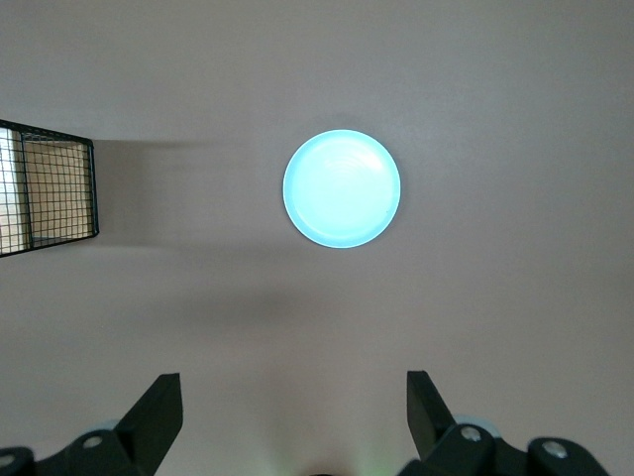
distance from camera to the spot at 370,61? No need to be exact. 59 cm
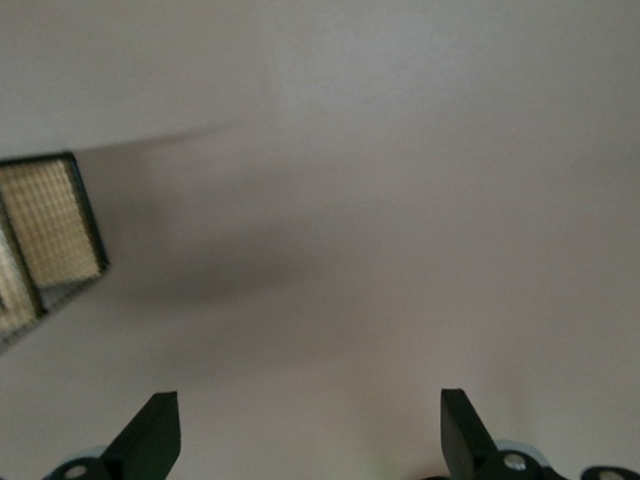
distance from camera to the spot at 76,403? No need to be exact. 66 cm
